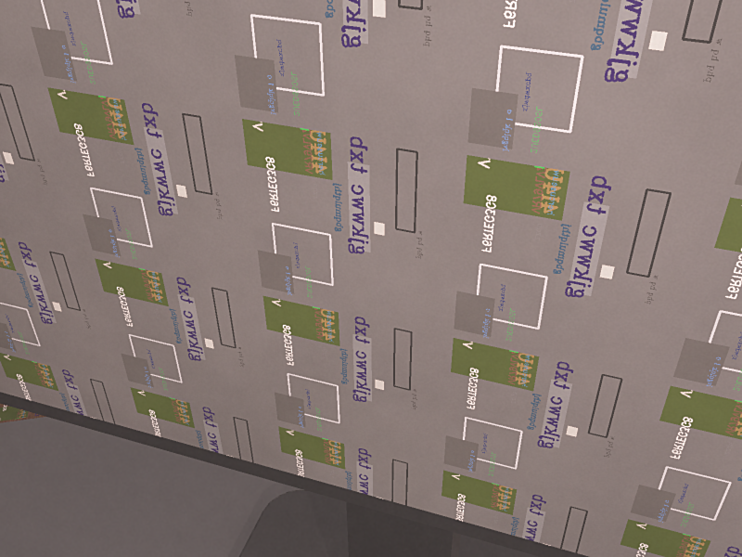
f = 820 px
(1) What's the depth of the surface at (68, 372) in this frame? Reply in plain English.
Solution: Roughly 40.2cm.
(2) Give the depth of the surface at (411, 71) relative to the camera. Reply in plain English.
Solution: Around 24.4cm.
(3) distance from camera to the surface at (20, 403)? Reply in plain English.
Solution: Looks like 43.5cm.
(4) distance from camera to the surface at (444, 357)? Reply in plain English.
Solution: About 31.1cm from the camera.
